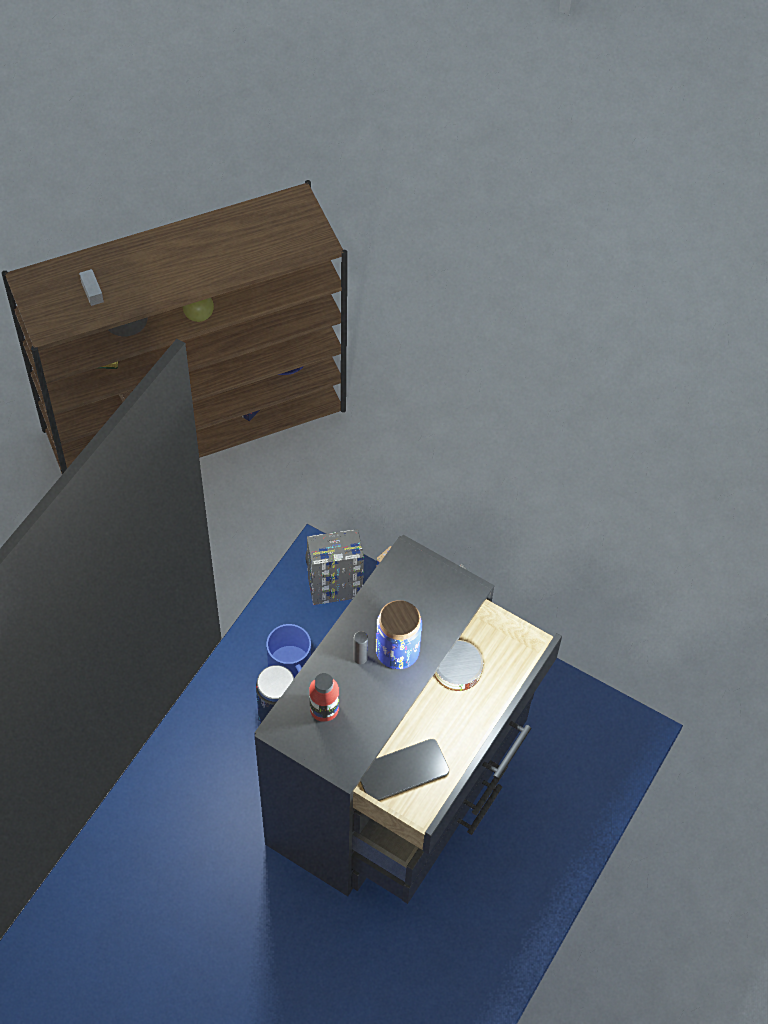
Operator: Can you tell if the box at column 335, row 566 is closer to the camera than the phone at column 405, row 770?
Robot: No.
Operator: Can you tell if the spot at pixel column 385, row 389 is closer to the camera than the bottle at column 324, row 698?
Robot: No.
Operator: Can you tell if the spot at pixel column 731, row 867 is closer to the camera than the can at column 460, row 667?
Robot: No.
